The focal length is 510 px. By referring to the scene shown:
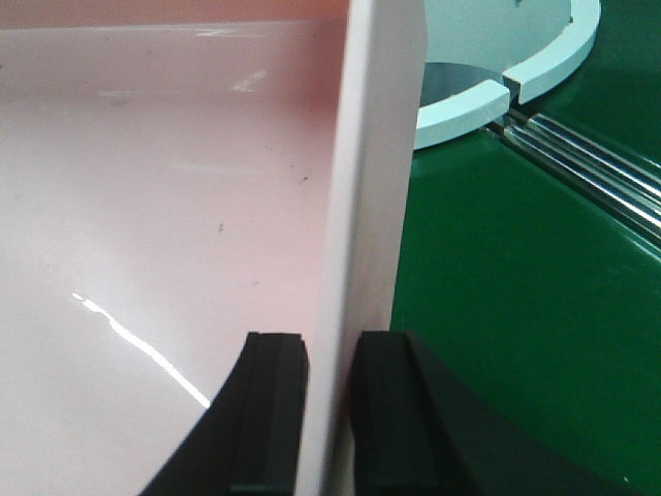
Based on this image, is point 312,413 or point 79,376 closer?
point 312,413

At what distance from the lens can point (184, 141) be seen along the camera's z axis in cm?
23.5

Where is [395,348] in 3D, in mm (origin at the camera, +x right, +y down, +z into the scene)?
(13, 23, 100)

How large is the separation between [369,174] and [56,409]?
0.184m

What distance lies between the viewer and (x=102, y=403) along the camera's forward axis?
0.215m

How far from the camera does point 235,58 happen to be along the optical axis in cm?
23.6

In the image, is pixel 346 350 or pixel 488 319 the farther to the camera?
pixel 488 319

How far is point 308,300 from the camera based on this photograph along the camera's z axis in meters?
0.205

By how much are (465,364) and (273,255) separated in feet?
0.910

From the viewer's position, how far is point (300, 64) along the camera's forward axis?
22.7 cm

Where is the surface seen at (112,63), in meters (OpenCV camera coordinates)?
(-0.101, -0.080, 0.245)

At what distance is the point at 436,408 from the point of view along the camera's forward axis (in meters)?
0.078

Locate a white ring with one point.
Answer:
(485, 93)

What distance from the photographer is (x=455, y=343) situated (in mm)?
447

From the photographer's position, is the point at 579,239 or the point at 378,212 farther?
the point at 579,239

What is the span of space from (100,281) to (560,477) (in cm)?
21.0

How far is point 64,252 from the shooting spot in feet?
0.768
